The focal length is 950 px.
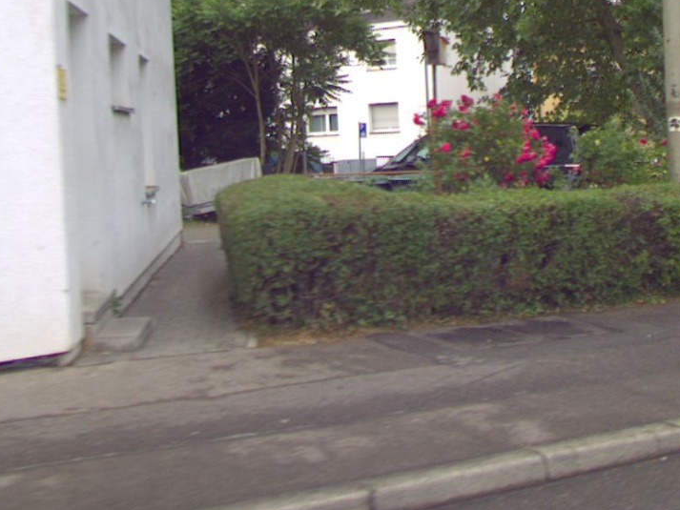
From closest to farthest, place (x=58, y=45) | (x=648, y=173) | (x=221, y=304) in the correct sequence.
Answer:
1. (x=58, y=45)
2. (x=221, y=304)
3. (x=648, y=173)

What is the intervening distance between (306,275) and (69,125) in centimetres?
225

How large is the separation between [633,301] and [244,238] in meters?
3.91

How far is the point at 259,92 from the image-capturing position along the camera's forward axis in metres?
27.9

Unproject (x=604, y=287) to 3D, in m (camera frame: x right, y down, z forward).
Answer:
(2.45, 0.28, 8.97)

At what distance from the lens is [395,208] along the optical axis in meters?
7.46

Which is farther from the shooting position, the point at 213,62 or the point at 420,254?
the point at 213,62

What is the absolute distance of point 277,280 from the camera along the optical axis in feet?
24.0

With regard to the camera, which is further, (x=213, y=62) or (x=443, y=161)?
(x=213, y=62)

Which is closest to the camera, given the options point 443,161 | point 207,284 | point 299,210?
point 299,210

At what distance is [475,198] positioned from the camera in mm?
7952

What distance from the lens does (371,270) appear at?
7564 millimetres

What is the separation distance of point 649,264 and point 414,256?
292 centimetres

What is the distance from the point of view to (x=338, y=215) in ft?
23.8

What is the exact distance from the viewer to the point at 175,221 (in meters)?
13.7

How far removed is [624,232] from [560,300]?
33.6 inches

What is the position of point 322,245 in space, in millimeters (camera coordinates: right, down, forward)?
(-140, -72, 7227)

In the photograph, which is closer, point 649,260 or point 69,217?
point 69,217

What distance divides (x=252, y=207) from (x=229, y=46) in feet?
76.9

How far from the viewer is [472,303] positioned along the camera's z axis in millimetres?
8194

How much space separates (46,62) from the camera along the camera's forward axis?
6.22 meters

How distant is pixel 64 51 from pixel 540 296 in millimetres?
4584

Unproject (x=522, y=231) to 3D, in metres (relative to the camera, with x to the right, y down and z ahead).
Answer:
(1.55, -0.20, 8.16)
